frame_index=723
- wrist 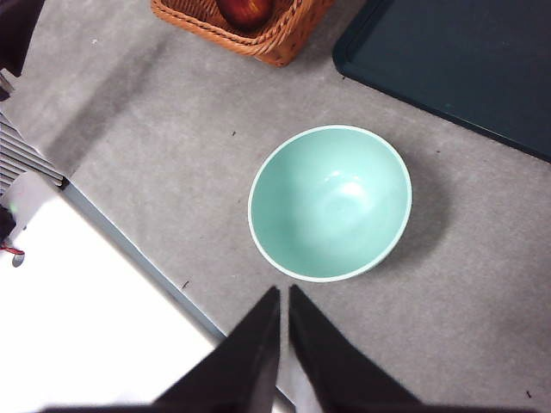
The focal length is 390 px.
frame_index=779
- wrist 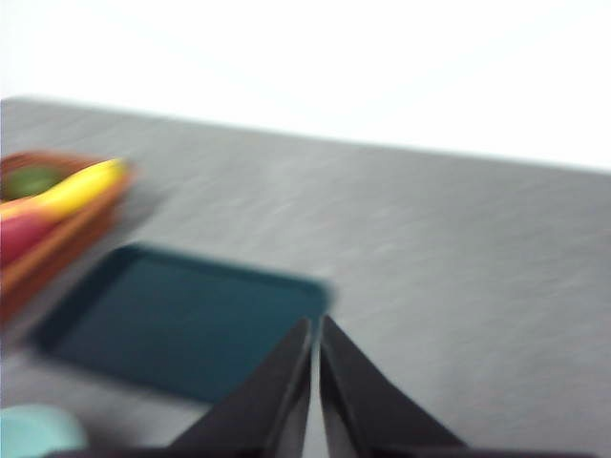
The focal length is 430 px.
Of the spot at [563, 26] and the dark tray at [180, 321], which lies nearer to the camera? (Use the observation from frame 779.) the dark tray at [180, 321]
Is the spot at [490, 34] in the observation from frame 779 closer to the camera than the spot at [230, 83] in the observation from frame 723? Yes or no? no
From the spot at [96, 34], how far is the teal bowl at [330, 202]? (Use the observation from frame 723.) about 438 millimetres
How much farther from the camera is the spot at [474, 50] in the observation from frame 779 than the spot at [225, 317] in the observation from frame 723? 283 millimetres
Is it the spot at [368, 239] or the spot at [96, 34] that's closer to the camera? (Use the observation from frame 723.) the spot at [368, 239]
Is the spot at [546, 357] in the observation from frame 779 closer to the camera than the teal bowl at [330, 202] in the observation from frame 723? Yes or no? no
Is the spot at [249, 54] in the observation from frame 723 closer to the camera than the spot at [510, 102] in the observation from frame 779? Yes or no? yes
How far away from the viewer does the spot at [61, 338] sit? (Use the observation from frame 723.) about 384 millimetres
